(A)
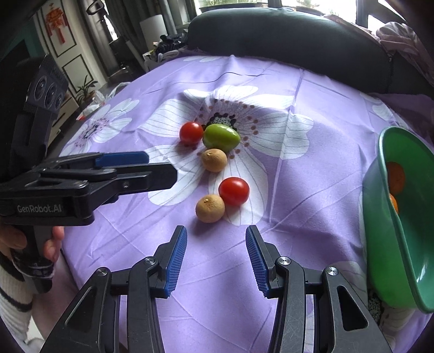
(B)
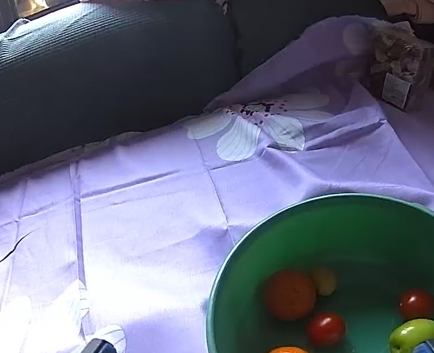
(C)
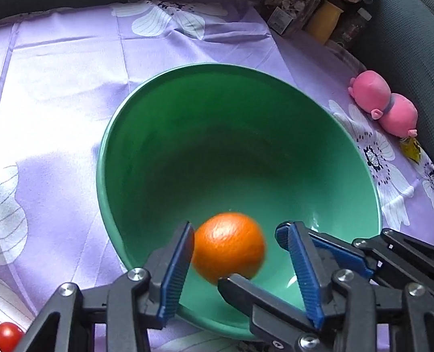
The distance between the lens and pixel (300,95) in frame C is 8.1 inches.
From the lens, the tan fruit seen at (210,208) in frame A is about 5.5 inches away.
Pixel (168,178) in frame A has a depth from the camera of 4.4 inches.
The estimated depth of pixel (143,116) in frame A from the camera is 10.3 inches.
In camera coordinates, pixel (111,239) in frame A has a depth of 5.2 inches.
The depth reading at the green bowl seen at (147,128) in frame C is 7.3 inches.
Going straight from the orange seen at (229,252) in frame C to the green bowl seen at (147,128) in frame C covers 4.6 inches.
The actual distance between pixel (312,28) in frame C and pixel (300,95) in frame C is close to 18.5 inches.
